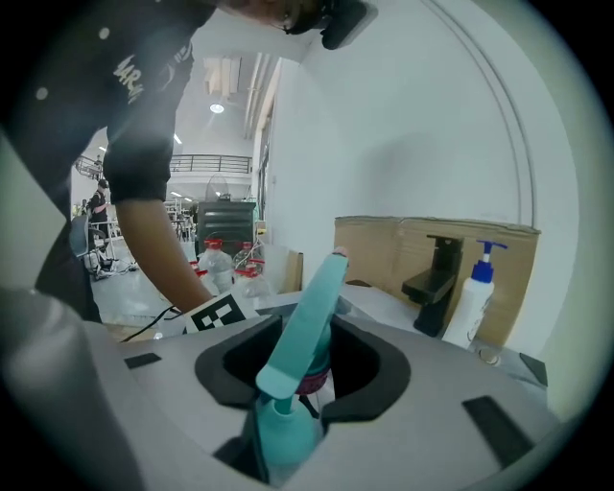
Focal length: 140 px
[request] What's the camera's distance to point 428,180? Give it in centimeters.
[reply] The scene depth at point 428,180 is 27.5cm.
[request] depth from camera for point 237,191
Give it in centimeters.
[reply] As far as I can tell, point 237,191 is 515.8cm from the camera.
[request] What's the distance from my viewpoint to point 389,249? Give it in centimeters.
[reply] The camera sees point 389,249 at a depth of 36.9cm.
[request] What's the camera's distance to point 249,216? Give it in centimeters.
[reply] The range from the camera to point 249,216 is 121.6cm.
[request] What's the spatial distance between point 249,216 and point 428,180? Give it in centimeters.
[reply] From point 249,216 to point 428,180 it is 122.5cm.
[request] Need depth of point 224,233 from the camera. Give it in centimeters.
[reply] Seen from the camera, point 224,233 lies at a depth of 112.8cm.
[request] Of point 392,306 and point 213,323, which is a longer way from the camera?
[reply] When point 392,306 and point 213,323 are compared by camera distance, the farther is point 392,306.
